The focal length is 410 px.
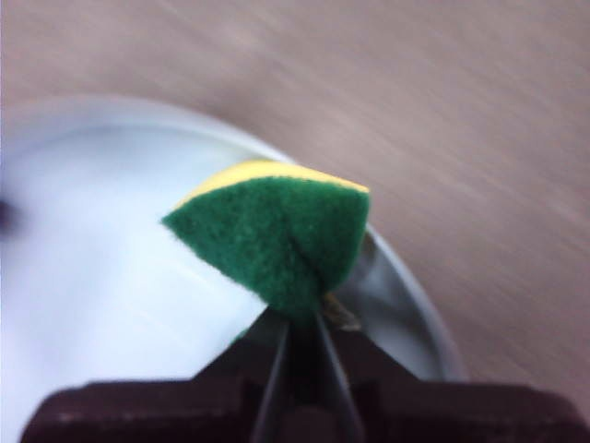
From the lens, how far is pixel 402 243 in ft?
1.066

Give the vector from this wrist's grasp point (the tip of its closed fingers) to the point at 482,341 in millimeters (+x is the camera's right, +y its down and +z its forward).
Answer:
(126, 59, 159)

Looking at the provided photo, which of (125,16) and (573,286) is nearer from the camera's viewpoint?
(573,286)

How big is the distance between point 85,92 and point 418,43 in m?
0.322

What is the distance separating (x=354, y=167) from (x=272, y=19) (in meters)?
0.190

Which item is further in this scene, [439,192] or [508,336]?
[439,192]

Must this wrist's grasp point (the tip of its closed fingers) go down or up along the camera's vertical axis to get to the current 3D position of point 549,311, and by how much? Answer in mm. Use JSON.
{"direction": "down", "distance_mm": 40}

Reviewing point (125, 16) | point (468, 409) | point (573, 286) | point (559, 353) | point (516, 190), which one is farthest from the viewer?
point (125, 16)

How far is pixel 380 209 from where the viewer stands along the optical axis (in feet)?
1.107

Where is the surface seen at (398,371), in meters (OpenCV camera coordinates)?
(0.019, 0.031, 0.084)

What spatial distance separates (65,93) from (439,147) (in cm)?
34.3

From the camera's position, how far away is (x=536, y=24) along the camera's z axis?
1.394ft

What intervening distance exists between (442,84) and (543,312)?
21.8 cm

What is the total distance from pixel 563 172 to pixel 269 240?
34.1 cm

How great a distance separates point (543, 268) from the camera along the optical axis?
0.315 metres

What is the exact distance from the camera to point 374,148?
14.28 inches

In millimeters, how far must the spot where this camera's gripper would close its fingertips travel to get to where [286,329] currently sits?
32

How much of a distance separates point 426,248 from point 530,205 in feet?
0.315

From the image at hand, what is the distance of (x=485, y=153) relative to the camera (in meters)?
0.359

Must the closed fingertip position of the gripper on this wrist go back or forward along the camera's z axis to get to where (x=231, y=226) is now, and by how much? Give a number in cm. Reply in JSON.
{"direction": "back", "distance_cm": 3.2}

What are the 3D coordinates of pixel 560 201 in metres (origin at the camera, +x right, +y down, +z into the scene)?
(0.209, -0.015, 0.340)

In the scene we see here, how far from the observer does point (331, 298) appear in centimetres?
12.0

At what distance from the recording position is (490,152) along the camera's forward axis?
0.360 meters

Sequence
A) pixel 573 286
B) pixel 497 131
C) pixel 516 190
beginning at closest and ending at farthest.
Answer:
pixel 573 286 → pixel 516 190 → pixel 497 131

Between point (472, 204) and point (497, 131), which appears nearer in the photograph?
point (472, 204)

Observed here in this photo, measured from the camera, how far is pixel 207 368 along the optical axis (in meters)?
0.085

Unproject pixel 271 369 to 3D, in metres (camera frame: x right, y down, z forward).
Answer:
(-0.006, 0.030, 0.084)
